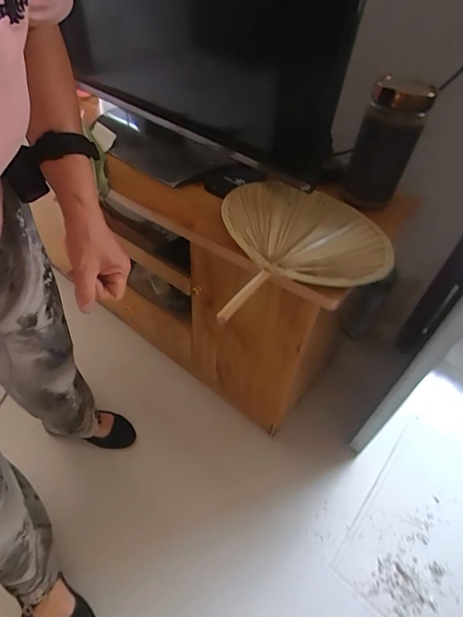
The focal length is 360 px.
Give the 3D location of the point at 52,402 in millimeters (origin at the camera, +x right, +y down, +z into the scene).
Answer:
(-389, 204, 780)

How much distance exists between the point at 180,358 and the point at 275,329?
1.522 ft

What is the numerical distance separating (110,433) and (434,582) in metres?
0.88

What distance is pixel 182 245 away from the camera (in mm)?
915

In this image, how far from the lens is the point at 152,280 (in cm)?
109.3

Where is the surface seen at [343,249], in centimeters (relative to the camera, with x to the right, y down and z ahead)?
(21.3, -11.3, 68.6)

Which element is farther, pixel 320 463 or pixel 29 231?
pixel 320 463

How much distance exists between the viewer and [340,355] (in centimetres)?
110.6

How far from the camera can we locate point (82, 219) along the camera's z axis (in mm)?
409

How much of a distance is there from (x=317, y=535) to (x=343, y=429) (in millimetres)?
294

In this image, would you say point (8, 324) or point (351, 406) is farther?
point (351, 406)

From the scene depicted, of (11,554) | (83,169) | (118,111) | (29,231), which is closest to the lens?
(83,169)

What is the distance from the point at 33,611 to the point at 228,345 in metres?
0.65

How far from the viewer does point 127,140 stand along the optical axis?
882mm

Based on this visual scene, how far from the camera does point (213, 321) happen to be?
0.86 m

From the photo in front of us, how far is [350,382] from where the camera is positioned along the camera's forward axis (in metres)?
1.08

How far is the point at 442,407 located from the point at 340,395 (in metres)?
0.58

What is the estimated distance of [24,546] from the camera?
67.1 centimetres

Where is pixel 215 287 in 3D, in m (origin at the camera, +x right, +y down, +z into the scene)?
(-0.034, -0.044, 0.743)

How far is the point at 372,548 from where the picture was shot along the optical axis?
0.89m

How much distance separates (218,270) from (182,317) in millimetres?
292

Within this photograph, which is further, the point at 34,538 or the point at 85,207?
the point at 34,538

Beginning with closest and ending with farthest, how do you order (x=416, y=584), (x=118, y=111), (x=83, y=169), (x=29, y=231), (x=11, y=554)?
(x=83, y=169), (x=29, y=231), (x=11, y=554), (x=416, y=584), (x=118, y=111)
